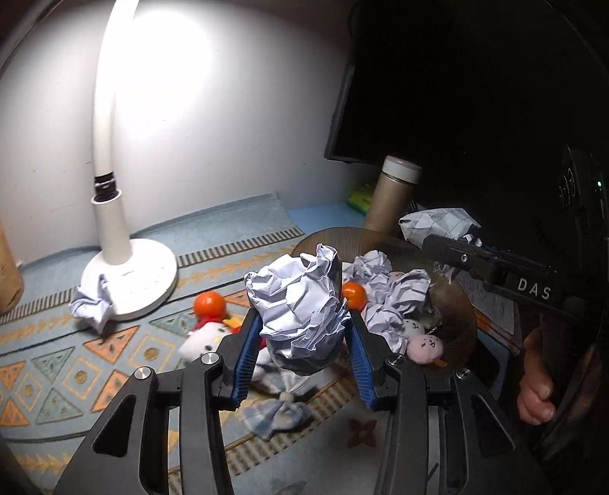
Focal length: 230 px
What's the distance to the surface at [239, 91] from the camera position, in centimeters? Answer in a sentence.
It's 31.4 centimeters away.

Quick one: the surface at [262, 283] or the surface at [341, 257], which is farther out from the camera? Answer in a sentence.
The surface at [341, 257] is more distant.

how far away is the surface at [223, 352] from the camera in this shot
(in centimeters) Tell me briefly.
8.1 centimeters, roughly.

